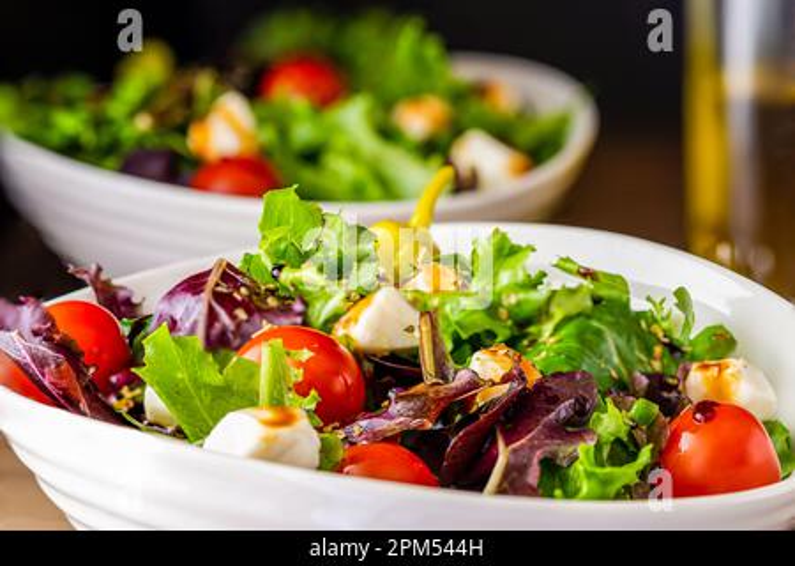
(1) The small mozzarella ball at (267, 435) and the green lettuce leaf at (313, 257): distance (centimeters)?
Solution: Roughly 9.3 centimeters.
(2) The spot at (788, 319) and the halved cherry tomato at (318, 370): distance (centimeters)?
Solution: Roughly 11.1 centimeters.
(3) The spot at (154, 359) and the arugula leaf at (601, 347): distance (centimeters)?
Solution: Roughly 11.0 centimeters.
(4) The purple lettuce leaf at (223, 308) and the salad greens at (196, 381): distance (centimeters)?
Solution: Roughly 3.5 centimeters.
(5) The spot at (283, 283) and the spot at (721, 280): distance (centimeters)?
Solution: Roughly 10.3 centimeters.
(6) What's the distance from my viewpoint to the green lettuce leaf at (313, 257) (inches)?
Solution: Roughly 22.1 inches.
